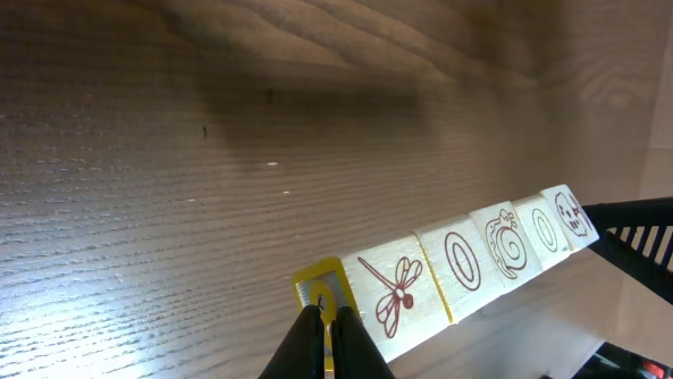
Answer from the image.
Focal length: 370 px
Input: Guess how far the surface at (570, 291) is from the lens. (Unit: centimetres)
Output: 56.0 cm.
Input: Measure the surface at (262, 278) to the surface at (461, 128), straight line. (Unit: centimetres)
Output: 19.8 cm.
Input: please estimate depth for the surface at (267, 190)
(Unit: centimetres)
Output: 19.1 cm.
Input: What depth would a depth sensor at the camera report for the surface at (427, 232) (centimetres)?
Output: 11.0 cm.
